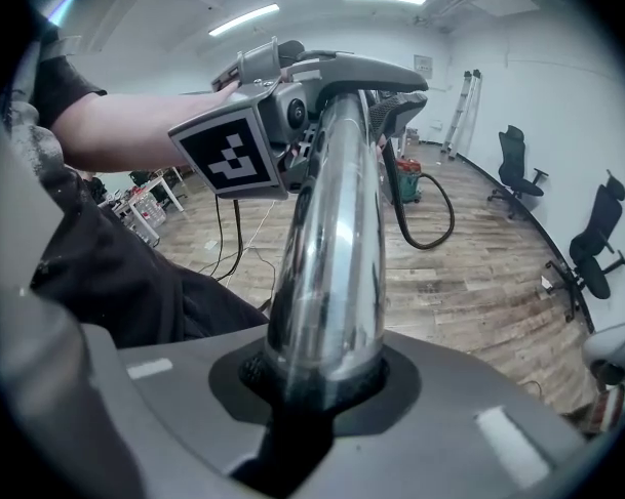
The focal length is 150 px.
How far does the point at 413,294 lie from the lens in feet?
2.879

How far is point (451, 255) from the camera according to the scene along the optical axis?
99.5 cm

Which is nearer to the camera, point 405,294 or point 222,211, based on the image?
point 405,294

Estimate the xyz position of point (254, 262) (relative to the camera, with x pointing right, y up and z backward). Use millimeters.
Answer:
(-494, -114, -1267)

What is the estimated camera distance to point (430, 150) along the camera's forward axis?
8.733ft

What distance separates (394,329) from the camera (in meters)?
0.773

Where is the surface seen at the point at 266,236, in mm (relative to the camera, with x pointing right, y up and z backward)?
(-447, 128, -1467)

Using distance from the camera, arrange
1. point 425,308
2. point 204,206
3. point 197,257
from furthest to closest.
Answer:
point 204,206, point 197,257, point 425,308

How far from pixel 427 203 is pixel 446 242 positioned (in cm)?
59.6

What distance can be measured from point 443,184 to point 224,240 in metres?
2.904

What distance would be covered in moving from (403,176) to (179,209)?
11.757 ft

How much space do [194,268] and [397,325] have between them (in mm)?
1797

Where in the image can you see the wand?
(328, 255)

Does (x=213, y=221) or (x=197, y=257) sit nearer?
(x=197, y=257)

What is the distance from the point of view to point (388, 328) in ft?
2.581

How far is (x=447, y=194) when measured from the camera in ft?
4.966

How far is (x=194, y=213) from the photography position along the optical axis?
7.138 feet

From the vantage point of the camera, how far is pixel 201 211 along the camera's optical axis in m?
2.167
